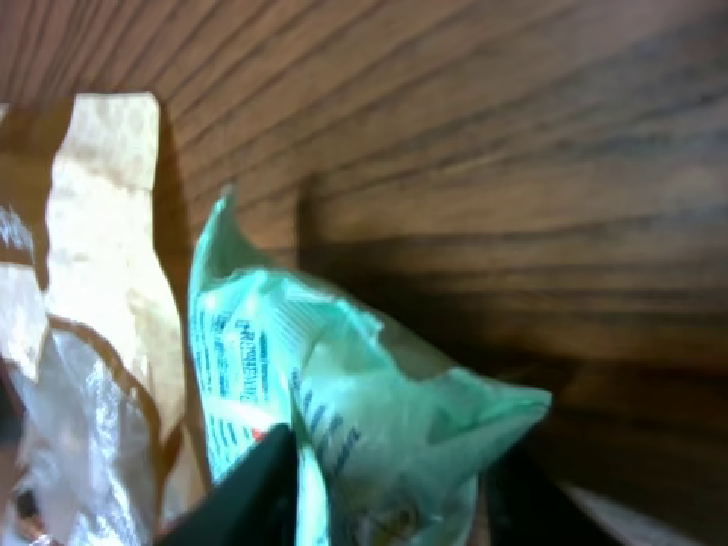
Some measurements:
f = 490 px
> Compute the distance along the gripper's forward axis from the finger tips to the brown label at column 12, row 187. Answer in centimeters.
9.4 cm
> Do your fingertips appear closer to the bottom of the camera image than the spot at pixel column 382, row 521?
no
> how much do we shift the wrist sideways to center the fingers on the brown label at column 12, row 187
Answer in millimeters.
left by 137 mm
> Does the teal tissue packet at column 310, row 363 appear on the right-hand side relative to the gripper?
no
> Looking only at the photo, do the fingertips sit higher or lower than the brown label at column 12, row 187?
lower
